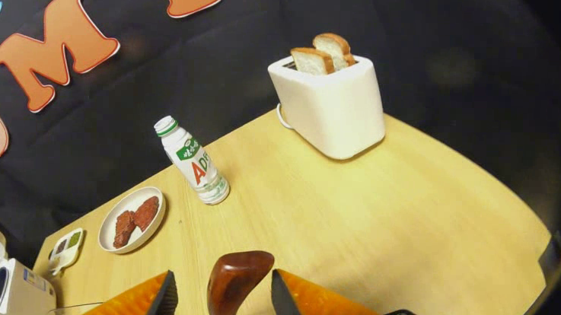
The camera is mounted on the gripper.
Is the wooden spoon at [230, 303] less than 7 cm away from where the picture was taken? Answer in JSON. -> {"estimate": false}
What's the depth of the light wooden table at [401, 224] in this frame in centimeters? Answer in JSON. -> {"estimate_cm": 28.3}
Estimate how far from the lens the surface at [303, 139] is. Report lengths in centimeters. Answer in JSON. -> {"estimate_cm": 51.3}
Out of the surface at [354, 63] and the surface at [278, 192], which is closer in? Answer in JSON. -> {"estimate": "surface at [354, 63]"}
